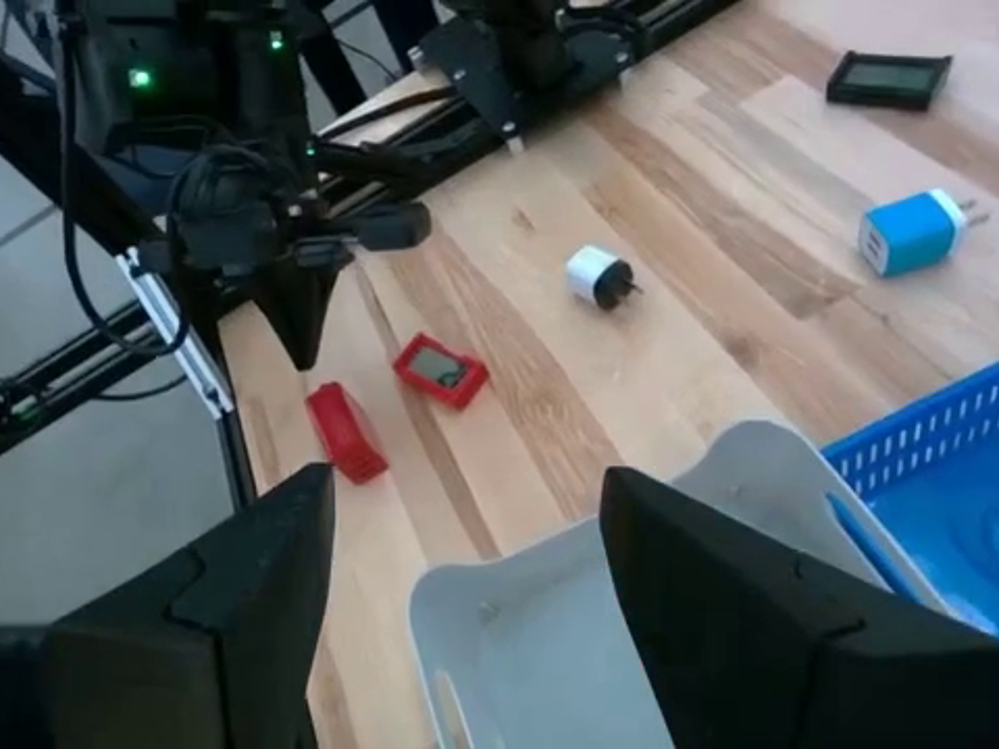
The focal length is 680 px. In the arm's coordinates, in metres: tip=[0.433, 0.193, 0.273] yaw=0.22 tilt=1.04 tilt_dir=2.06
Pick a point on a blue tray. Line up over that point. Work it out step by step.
Blue tray: at (958, 467)
Spot straight below the gripper: (676, 732)
Offset right in the image: about 0.156 m
Offset up in the image: about 0.107 m
Image right, in the arm's axes = (cos(yaw), sin(yaw)) = (cos(0.22), sin(0.22)) = (0.976, 0.218)
Image up, in the arm's axes = (-sin(yaw), cos(yaw)) = (-0.218, 0.976)
Move = offset right * image right + offset up * image up = 0.156 * (0.976, 0.218) + 0.107 * (-0.218, 0.976) = (0.129, 0.138) m
New position = tip + move = (0.433, 0.193) + (0.129, 0.138) = (0.562, 0.331) m
Distance to move = sqrt(0.129^2 + 0.138^2) = 0.189 m
Lined up before the move (within 0.02 m)? 0.189 >= 0.02, so no
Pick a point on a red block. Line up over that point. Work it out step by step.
Red block: at (344, 427)
Spot straight below the gripper: (676, 732)
Offset right in the image: about -0.169 m
Offset up in the image: about 0.190 m
Image right, in the arm's axes = (cos(yaw), sin(yaw)) = (cos(0.22), sin(0.22)) = (0.976, 0.218)
Image up, in the arm's axes = (-sin(yaw), cos(yaw)) = (-0.218, 0.976)
Move = offset right * image right + offset up * image up = -0.169 * (0.976, 0.218) + 0.190 * (-0.218, 0.976) = (-0.206, 0.149) m
New position = tip + move = (0.433, 0.193) + (-0.206, 0.149) = (0.227, 0.342) m
Distance to move = sqrt((-0.206)^2 + 0.149^2) = 0.254 m
Lined up before the move (within 0.02 m)? 0.254 >= 0.02, so no
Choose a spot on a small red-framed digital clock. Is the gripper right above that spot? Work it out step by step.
Small red-framed digital clock: at (450, 375)
Spot straight below the gripper: (676, 732)
Offset right in the image: about -0.099 m
Offset up in the image: about 0.227 m
Image right, in the arm's axes = (cos(yaw), sin(yaw)) = (cos(0.22), sin(0.22)) = (0.976, 0.218)
Image up, in the arm's axes = (-sin(yaw), cos(yaw)) = (-0.218, 0.976)
Move = offset right * image right + offset up * image up = -0.099 * (0.976, 0.218) + 0.227 * (-0.218, 0.976) = (-0.146, 0.200) m
New position = tip + move = (0.433, 0.193) + (-0.146, 0.200) = (0.287, 0.393) m
Distance to move = sqrt((-0.146)^2 + 0.200^2) = 0.248 m
Lined up (within 0.02 m)? 0.248 >= 0.02, so no
